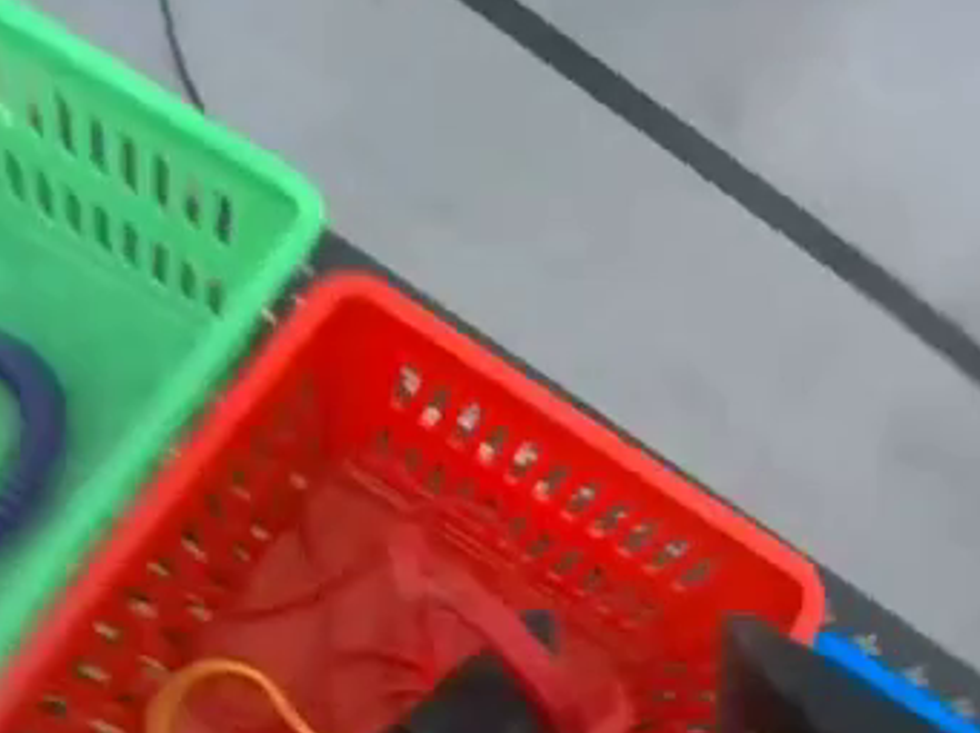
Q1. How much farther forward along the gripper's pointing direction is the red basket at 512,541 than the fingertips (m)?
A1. Looks like 0.097 metres.

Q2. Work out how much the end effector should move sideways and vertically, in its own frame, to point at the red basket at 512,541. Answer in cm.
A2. Move 2.2 centimetres left and 3.0 centimetres down.

